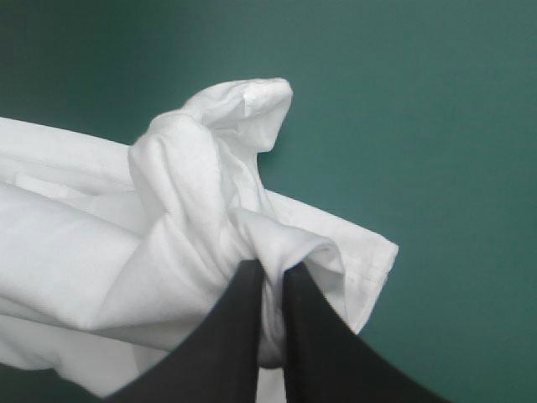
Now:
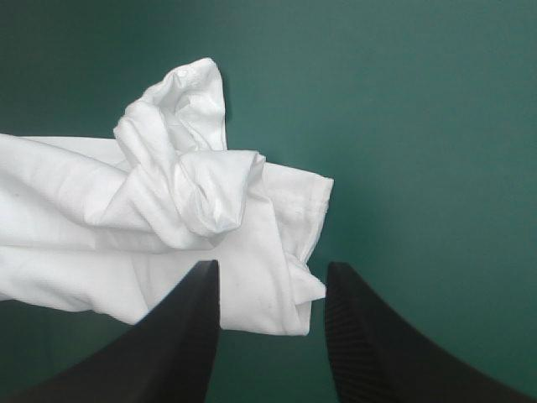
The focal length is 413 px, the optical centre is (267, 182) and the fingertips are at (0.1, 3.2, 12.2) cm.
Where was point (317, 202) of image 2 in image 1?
[378, 271]
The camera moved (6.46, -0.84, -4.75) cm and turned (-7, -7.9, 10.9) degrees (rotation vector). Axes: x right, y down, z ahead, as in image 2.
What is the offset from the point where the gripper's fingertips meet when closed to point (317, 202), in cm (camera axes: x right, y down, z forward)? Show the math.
In image 1: (378, 271)
Lens distortion: small
Without the rotation = (378, 271) rotated by (7, 7.9, -10.9) degrees = (450, 194)
Shift in x = 450 − 317 = 133 px
Pixels from centre = 450 − 267 = 183 px
Depth = (focal length × move right − pixels from centre × move ahead) ÷ shift = (413 × 6.46 − 183 × (-4.75)) ÷ 133 = (2667.98 − (-869.25)) ÷ 133 = 3537.23 ÷ 133 = 26.6 cm
Right of the camera = (x − centre x) × depth ÷ focal length = (317 − 267) × 26.6 ÷ 413 = 3.2 cm
Down from the camera = (y − centre y) × depth ÷ focal length = (202 − 182) × 26.6 ÷ 413 = 1.3 cm
Offset = (right, down, depth) − fingertips = (3.2, 1.3, 26.6) − (0.1, 3.2, 12.2) = (3.1, -1.9, 14.4) cm
Between the fingers? no
